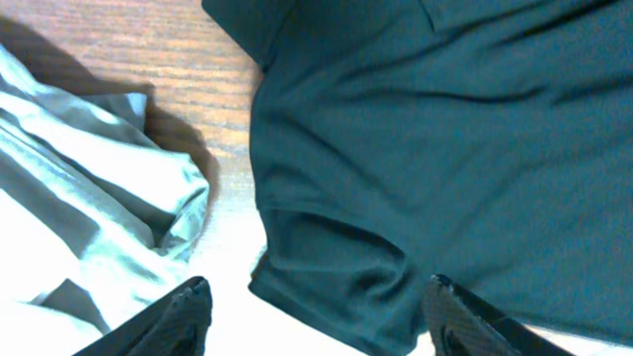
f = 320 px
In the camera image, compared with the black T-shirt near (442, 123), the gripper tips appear lower.
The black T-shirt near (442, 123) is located 9.1 in from the end effector's fingertips.
